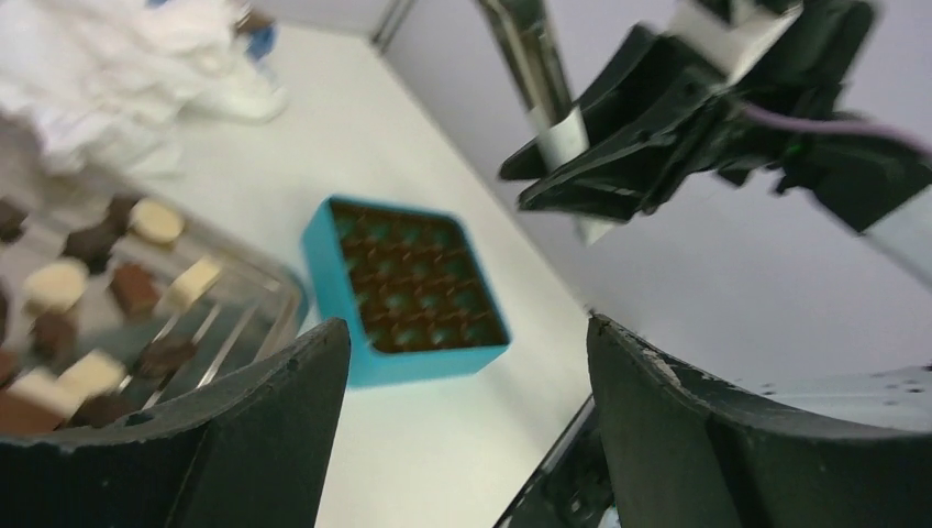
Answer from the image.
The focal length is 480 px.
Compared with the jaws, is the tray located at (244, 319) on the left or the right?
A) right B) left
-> B) left
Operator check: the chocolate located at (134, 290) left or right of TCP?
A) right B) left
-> B) left
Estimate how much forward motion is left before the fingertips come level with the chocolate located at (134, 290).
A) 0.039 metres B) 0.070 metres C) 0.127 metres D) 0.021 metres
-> C) 0.127 metres
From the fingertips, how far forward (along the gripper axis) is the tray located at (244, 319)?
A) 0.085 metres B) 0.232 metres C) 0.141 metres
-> C) 0.141 metres
